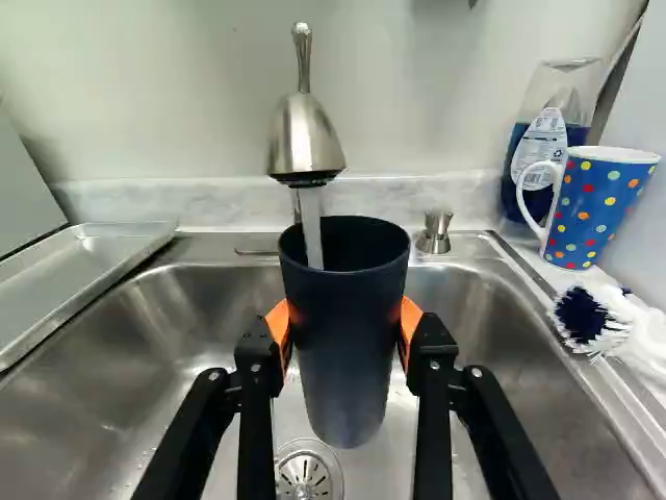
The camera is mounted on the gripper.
the spot at pixel (x=454, y=215) distance from the spot at pixel (x=185, y=302) (cm)	48.4
camera-to-spot at pixel (x=454, y=215) distance (cm)	44.5
camera-to-spot at pixel (x=403, y=195) distance (cm)	43.9
d_depth(the spot at pixel (x=99, y=172), the spot at pixel (x=442, y=473)) (cm)	39.4
camera depth of the spot at pixel (x=332, y=92) (cm)	38.7
distance between the spot at pixel (x=99, y=172) and the spot at pixel (x=403, y=195) (cm)	58.6
